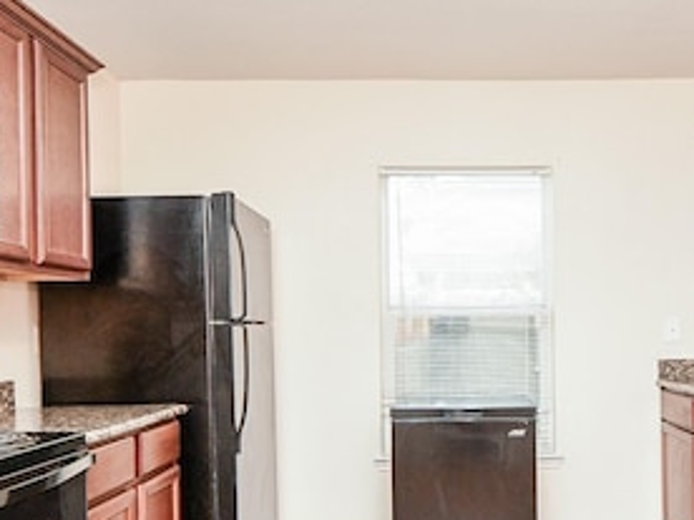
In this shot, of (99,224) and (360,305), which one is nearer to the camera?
(99,224)

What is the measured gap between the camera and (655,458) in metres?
3.54

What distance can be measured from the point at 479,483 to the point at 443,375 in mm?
771

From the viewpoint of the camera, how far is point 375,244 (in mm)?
3793

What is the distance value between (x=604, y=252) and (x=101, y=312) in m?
2.33

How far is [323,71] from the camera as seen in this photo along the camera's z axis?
3.77 m

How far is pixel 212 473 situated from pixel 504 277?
1714 mm

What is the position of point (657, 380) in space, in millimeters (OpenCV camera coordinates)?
(1567, 607, 3566)

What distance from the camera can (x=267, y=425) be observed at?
341 cm

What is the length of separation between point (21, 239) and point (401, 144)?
1.91 m

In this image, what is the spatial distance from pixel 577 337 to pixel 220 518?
190cm

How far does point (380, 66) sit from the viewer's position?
3678 mm

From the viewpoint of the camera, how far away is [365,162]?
12.6 ft

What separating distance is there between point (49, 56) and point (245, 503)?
1.76 meters

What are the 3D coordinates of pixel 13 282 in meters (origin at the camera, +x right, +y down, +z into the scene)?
(-1.25, 0.10, 3.10)

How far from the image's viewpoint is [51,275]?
2783 mm

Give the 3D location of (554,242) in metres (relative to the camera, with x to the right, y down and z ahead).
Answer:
(1.05, -0.08, 3.69)

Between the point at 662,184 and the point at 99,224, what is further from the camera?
the point at 662,184

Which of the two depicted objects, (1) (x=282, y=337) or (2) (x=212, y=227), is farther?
(1) (x=282, y=337)

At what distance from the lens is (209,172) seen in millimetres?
3938

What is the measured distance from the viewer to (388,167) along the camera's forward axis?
12.5ft
